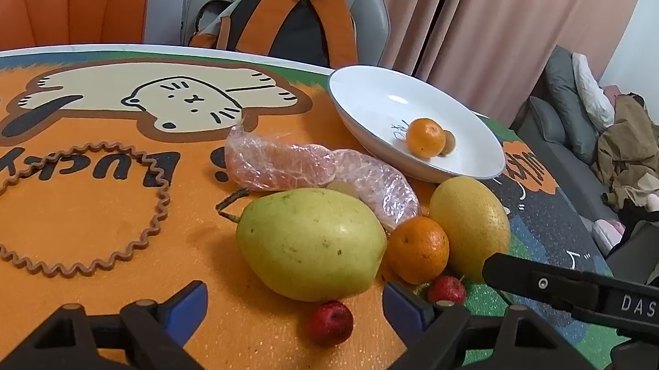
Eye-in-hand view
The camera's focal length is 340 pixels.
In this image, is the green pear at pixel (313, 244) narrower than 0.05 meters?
No.

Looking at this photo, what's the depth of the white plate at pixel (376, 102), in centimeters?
37.2 centimeters.

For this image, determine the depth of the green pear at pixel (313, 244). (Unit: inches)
6.2 inches.

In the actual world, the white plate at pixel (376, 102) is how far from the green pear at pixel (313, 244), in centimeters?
26.9 centimeters.

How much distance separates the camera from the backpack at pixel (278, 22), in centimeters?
61.4 centimeters.

